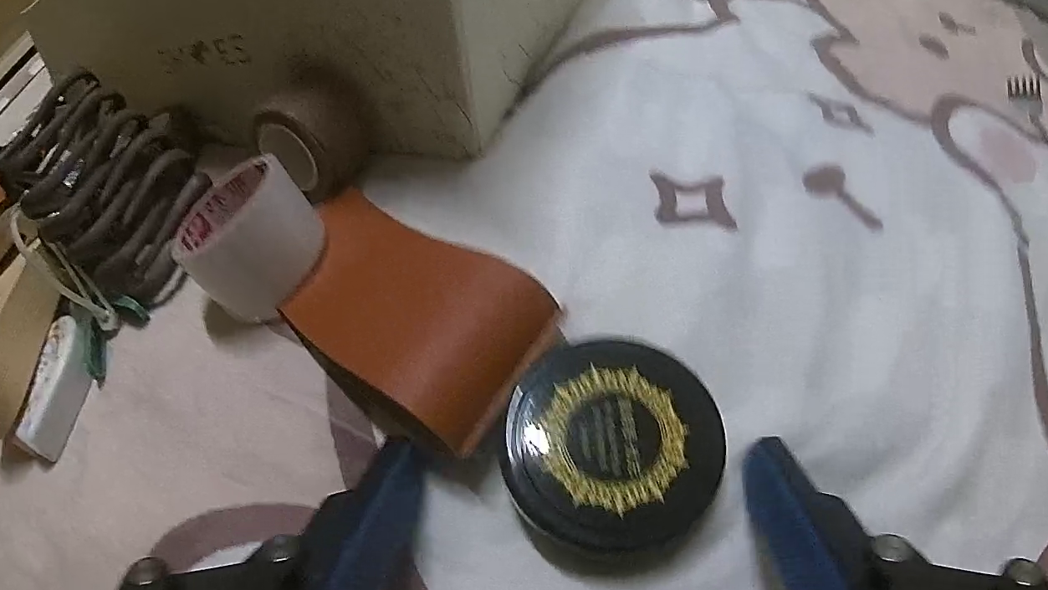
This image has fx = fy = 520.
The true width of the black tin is 0.046 m.
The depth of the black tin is 0.102 m.
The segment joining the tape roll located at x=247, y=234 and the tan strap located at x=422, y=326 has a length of 0.057 m.
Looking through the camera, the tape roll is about 0.113 m away.
